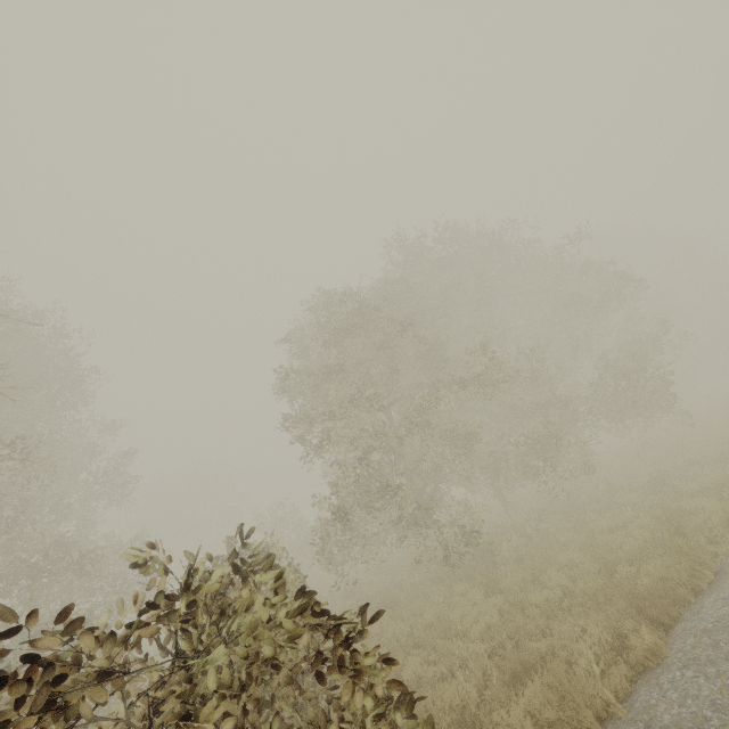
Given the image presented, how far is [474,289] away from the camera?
58.7ft

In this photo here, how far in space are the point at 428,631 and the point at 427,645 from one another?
30cm

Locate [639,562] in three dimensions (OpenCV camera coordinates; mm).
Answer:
(5666, 4071, 7508)

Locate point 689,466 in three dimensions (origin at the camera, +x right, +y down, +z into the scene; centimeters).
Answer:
(1055, 331, 1182)

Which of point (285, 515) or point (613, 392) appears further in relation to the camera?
point (285, 515)

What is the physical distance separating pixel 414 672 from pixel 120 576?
1524 centimetres

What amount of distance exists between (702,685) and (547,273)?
740 inches

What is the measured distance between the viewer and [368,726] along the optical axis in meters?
3.03

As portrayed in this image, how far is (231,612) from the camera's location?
11.7 feet

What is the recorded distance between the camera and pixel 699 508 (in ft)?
27.1

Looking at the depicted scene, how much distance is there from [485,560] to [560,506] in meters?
3.63

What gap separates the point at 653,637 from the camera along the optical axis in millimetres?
4465

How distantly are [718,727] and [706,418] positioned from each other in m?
21.4

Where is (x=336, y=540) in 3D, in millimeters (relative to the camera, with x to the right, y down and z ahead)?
(-974, 6141, 12719)

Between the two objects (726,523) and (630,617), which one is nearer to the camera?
(630,617)

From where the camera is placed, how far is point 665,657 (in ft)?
14.3

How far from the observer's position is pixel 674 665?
4113 millimetres

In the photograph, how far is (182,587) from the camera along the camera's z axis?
271cm

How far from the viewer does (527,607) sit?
24.0 ft

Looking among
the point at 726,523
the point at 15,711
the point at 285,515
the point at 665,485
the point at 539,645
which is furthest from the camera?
the point at 285,515

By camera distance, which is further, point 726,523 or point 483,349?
point 483,349

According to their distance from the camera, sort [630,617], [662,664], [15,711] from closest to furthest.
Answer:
1. [15,711]
2. [662,664]
3. [630,617]
